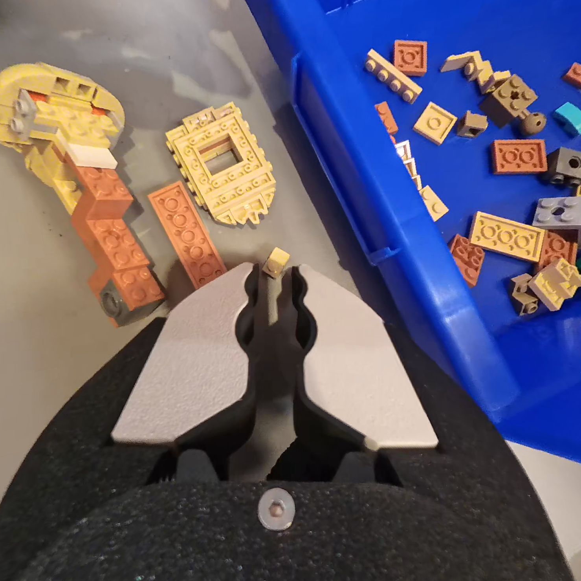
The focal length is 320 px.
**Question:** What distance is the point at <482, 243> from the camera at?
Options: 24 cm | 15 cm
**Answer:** 15 cm

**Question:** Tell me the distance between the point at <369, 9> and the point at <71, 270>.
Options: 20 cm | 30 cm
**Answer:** 20 cm

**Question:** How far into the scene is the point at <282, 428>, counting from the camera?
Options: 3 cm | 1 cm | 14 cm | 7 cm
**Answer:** 14 cm

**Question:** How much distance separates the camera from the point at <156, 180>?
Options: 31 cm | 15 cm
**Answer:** 15 cm

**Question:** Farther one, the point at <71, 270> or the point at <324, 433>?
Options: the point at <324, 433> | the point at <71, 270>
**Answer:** the point at <71, 270>

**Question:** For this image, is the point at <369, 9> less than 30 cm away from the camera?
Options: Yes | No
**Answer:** Yes

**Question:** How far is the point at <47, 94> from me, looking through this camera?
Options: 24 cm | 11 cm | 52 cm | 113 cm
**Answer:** 11 cm

